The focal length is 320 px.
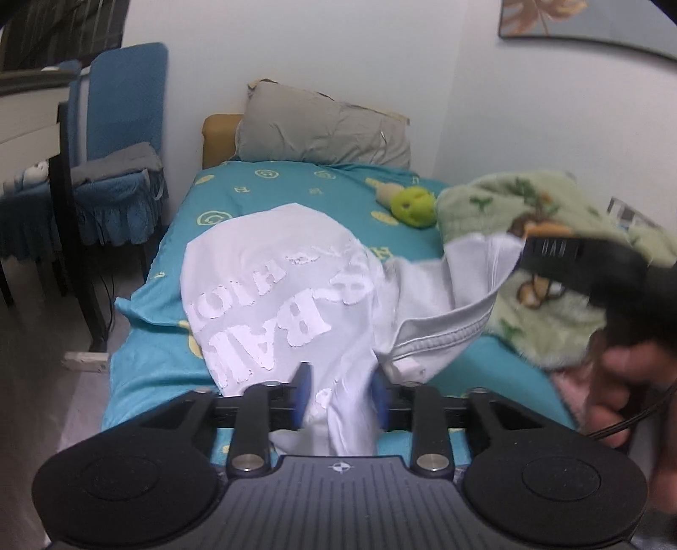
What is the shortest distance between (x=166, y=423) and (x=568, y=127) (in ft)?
3.90

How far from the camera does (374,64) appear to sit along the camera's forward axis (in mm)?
1100

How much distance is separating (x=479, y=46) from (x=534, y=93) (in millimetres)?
427

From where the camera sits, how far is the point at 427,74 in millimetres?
1176

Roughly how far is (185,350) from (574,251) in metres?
0.34

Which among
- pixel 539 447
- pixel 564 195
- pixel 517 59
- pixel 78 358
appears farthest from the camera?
pixel 517 59

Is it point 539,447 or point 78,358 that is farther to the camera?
point 78,358

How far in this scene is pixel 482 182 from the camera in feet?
1.96

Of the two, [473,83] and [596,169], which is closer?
[596,169]

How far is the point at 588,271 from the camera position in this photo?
0.13m

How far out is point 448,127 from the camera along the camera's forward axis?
1.32 m

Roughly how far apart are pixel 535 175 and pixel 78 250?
1.08m

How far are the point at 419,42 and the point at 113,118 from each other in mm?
1364

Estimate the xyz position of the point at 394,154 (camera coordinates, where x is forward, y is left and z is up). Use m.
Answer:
(1.126, -0.207, 0.540)

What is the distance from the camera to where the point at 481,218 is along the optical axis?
0.51 m

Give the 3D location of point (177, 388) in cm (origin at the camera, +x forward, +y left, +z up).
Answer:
(26.2, 15.6, -9.0)

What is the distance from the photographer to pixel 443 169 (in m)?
1.41

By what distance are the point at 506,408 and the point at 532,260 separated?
4.51 inches

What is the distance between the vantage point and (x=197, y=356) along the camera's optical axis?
29.0 cm

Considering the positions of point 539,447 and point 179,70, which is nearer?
point 539,447

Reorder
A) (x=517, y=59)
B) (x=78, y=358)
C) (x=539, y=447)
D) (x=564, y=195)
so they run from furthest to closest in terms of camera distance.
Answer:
(x=517, y=59), (x=78, y=358), (x=564, y=195), (x=539, y=447)

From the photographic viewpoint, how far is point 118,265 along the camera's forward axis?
40.11 inches

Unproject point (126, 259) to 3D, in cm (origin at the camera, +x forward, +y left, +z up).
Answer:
(105.8, 87.2, 14.2)
